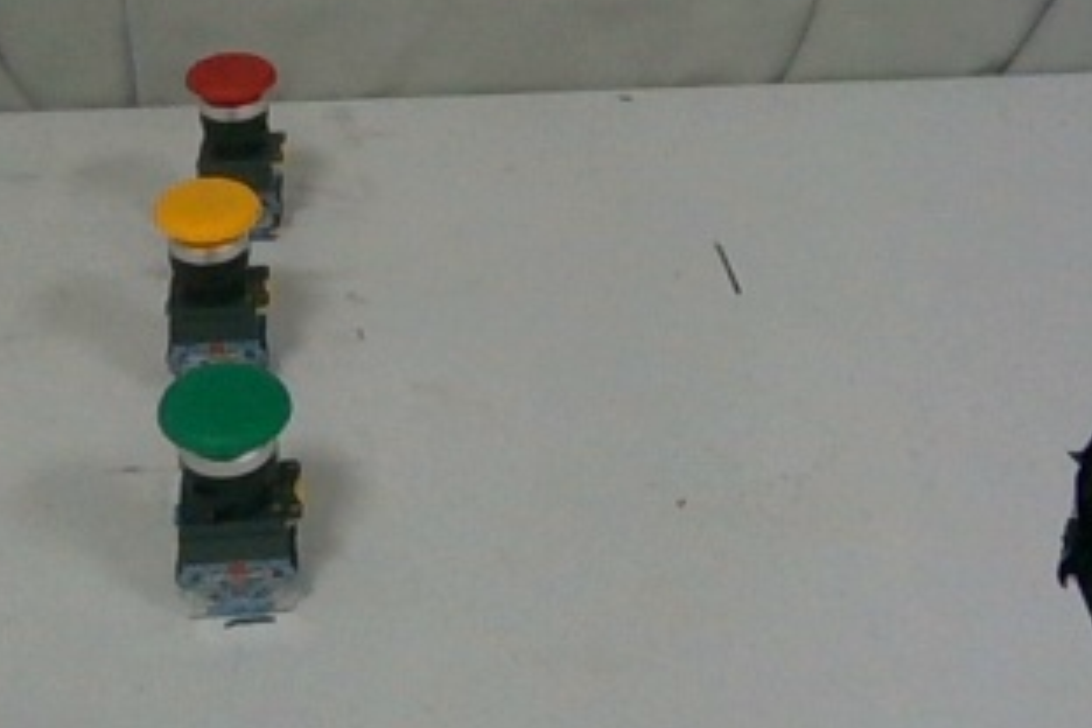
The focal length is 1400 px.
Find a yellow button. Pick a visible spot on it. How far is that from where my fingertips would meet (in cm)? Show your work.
Where the fingertips would meet: pixel (449, 498), depth ≈ 10.0 cm
Yellow button: pixel (201, 211), depth ≈ 48.8 cm
Forward = object depth − fingertip depth = 48.8 − 10.0 = 38.8 cm
Right of the fingertips ≈ -5.6 cm
Down from the fingertips ≈ -1.3 cm
Distance = √(forward² + right² + down²) = √(38.8² + (-5.6)² + (-1.3)²) = 39.2 cm
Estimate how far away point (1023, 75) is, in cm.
72.8
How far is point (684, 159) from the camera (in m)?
0.664
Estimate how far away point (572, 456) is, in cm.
49.0
